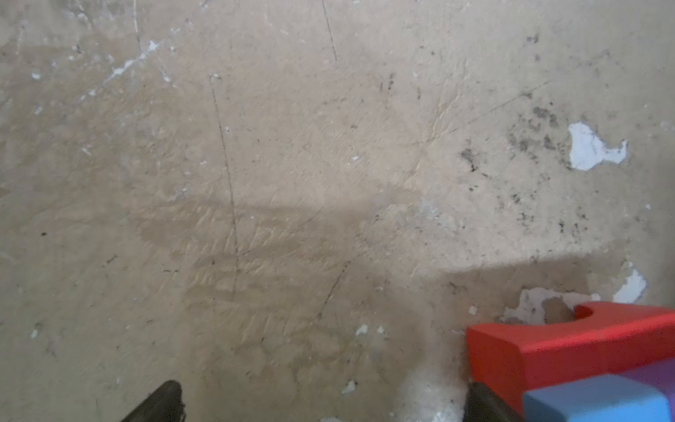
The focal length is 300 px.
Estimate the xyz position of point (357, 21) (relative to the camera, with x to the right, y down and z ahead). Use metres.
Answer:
(0.008, -0.076, 0.136)

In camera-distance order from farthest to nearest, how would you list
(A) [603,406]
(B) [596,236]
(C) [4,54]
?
(B) [596,236] > (C) [4,54] > (A) [603,406]

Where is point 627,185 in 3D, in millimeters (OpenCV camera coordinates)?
(131, -10, 144)

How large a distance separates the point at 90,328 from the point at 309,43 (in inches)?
5.16

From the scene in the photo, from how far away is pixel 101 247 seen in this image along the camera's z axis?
10.4 centimetres

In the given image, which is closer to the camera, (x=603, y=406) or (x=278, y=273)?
(x=603, y=406)

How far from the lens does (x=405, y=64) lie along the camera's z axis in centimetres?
13.6

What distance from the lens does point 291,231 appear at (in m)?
0.116

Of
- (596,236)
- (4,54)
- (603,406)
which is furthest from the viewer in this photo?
(596,236)

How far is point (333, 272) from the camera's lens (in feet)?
0.380

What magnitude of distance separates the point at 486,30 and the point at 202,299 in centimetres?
16.4

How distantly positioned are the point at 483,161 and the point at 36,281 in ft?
0.577

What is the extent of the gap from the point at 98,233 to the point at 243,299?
0.185 feet

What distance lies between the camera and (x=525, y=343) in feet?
0.308

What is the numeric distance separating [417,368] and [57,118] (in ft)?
0.530

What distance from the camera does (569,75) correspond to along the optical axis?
0.490 feet

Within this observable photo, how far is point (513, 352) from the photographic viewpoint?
0.095 meters

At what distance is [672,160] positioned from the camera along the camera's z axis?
151mm

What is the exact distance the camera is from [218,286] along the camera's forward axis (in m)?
0.108

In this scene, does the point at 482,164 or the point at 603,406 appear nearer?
the point at 603,406

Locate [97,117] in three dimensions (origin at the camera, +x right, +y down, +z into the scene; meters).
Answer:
(-0.091, -0.033, 0.111)

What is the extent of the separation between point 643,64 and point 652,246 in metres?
0.083
